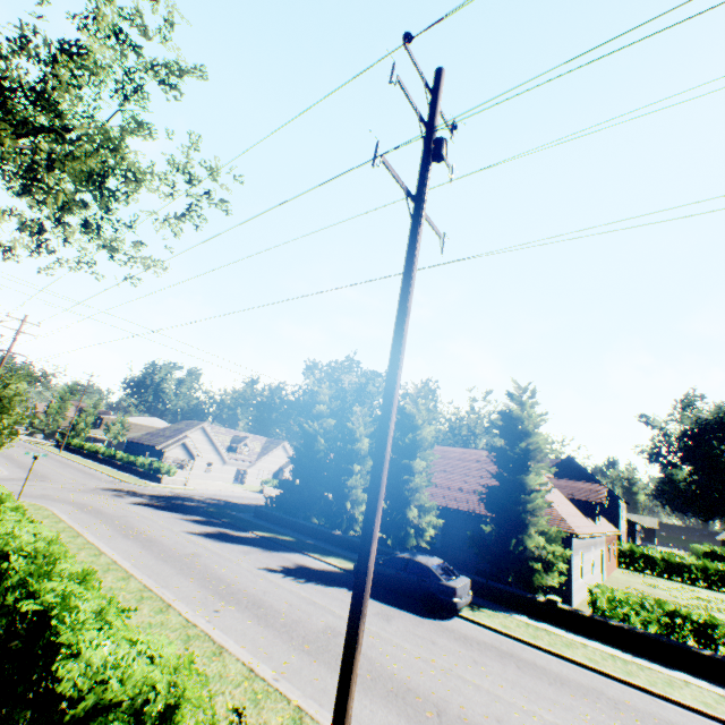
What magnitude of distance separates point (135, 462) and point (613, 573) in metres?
51.0

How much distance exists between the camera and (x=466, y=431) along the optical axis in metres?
46.6

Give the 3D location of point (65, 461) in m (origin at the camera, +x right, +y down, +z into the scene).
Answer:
(-34.81, 11.60, 42.44)

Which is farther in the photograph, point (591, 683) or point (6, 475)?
point (6, 475)

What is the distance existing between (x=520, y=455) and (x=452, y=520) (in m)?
7.10

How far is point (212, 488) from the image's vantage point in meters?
41.7

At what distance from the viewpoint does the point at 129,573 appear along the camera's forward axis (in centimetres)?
1180

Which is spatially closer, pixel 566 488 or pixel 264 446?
pixel 566 488

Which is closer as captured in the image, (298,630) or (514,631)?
(298,630)

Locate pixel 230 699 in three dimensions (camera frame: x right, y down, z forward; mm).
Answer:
(-2435, 6217, 6688)

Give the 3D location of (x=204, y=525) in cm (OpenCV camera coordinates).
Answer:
(-945, 973, 2169)

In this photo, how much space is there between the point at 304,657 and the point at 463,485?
1741 centimetres

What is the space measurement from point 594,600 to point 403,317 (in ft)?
54.0

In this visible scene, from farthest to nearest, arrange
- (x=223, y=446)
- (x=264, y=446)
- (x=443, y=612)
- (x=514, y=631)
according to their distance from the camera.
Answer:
(x=264, y=446) > (x=223, y=446) > (x=443, y=612) > (x=514, y=631)

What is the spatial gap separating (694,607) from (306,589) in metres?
26.5

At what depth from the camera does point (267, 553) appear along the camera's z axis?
17828mm

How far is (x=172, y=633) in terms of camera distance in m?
8.60

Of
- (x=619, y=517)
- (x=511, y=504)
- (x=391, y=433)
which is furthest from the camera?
(x=619, y=517)

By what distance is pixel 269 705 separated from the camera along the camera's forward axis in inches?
265

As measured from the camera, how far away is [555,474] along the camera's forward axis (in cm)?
4688

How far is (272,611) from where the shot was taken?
36.6 ft

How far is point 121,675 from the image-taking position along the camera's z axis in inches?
164

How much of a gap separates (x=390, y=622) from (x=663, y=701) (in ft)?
25.0
